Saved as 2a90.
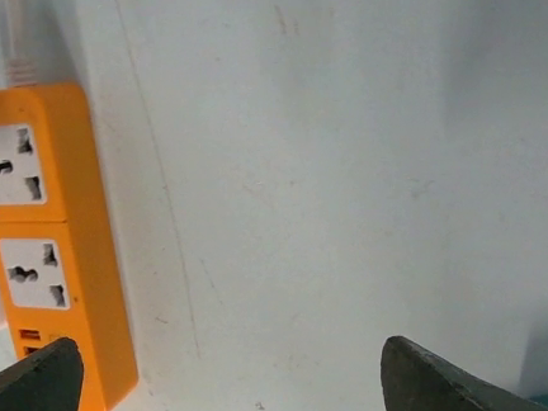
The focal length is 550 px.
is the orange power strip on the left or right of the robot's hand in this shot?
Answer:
left
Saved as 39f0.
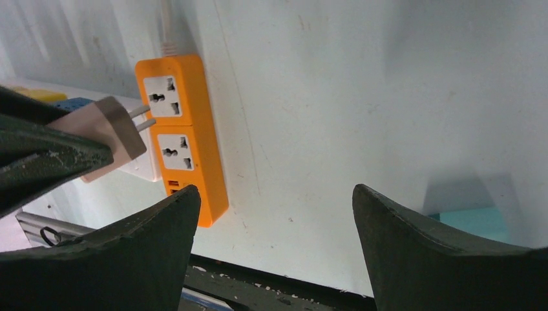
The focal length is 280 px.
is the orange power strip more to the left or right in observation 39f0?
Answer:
left
